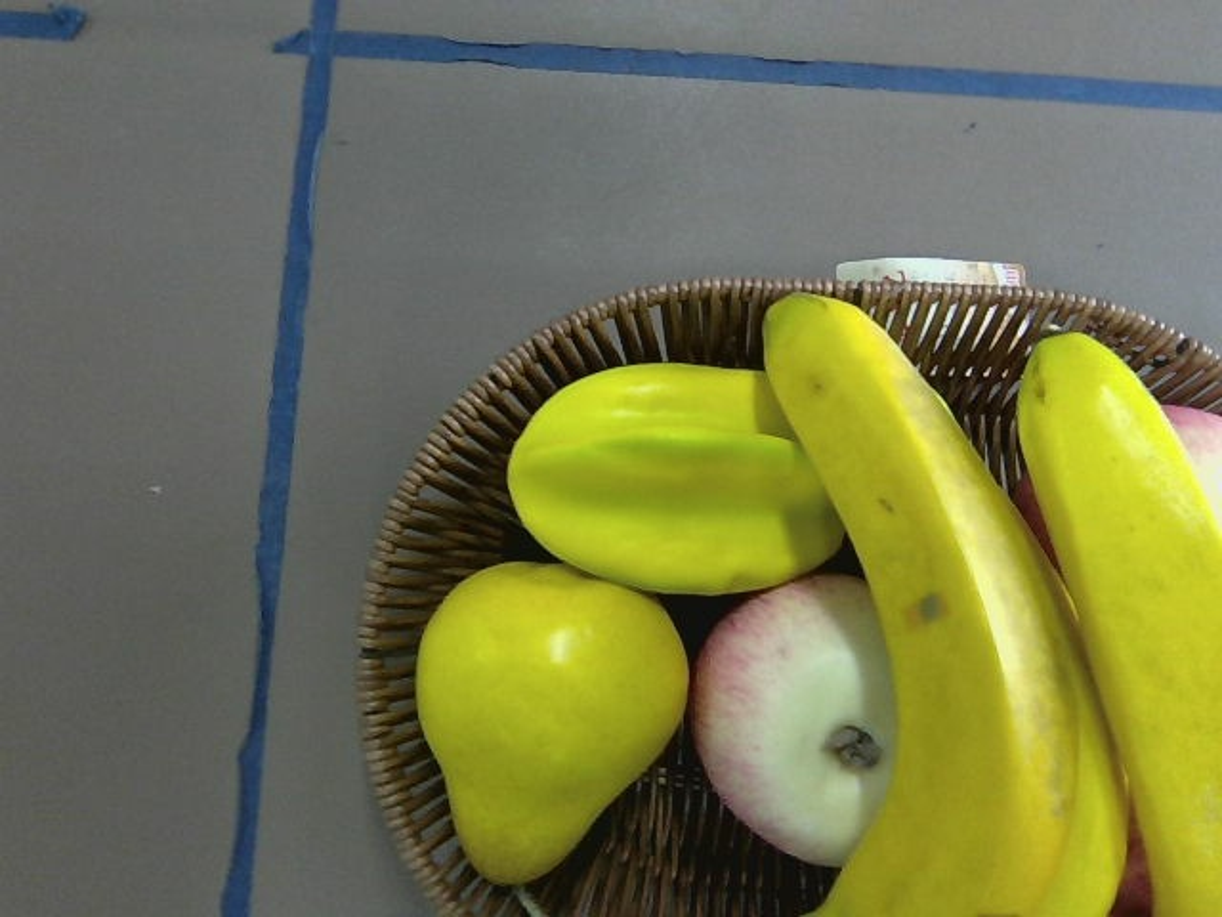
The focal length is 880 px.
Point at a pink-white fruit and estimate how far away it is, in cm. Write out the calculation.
Pixel: (791, 679)
Opposite edges: (793, 581), (793, 854)
Apparent size = 854 - 581 = 273 px
Actual size ≈ 7.3 cm
Depth = focal length × actual size / apparent size = 880 × 7.3 / 273 = 23.5 cm
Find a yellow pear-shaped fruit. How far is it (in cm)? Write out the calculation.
Pixel: (548, 667)
Opposite edges: (447, 790), (631, 590)
Apparent size = √((631 - 447)² + (790 - 590)²) = 272 px
Actual size ≈ 7.6 cm
Depth = focal length × actual size / apparent size = 880 × 7.6 / 272 = 24.6 cm
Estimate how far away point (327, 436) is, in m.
0.31
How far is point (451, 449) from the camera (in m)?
0.27
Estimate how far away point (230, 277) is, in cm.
31.7
